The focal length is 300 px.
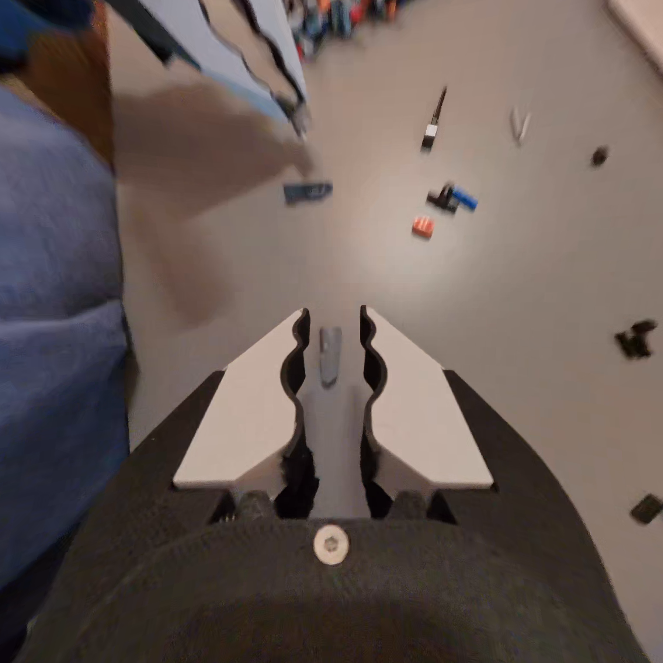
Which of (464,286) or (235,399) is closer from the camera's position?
(235,399)

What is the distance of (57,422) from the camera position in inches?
6.55

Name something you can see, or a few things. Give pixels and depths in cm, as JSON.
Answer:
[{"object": "beige table", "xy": [479, 368], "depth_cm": 19.3}, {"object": "blue sleeve", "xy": [46, 272], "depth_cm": 18.4}]

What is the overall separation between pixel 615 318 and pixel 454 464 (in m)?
0.203

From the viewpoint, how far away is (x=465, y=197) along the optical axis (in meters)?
0.217

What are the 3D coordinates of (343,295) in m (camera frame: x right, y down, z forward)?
(0.009, -0.026, 0.218)

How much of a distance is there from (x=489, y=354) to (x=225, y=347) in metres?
0.184

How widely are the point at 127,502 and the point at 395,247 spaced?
0.209 meters

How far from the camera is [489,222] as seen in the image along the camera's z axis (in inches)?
8.53

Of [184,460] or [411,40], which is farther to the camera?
[411,40]

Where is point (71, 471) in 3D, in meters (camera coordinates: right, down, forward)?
(-0.153, 0.082, 0.175)

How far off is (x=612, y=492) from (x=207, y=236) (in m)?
0.322

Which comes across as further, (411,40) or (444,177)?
(411,40)

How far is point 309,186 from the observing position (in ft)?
0.762

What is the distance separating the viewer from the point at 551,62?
0.243 m

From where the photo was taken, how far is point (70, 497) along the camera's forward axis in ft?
0.575

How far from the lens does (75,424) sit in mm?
178

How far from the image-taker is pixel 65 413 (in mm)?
171
